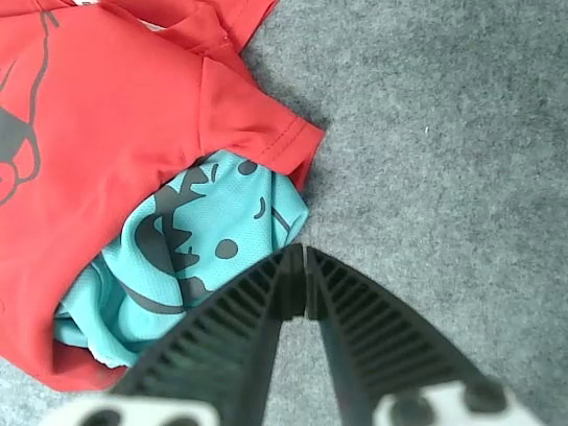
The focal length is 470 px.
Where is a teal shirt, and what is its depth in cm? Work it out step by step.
Location: (199, 259)
Opposite edges: (61, 342), (278, 173)
Apparent span = √((278 - 61)² + (342 - 173)²) = 275 px
True span ≈ 12.4 cm
Distance = focal length × true span / apparent span = 470 × 12.4 / 275 = 21.2 cm
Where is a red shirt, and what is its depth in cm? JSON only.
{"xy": [116, 102], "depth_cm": 21.2}
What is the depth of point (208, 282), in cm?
21.3
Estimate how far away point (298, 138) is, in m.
0.227
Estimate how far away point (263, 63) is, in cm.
24.8
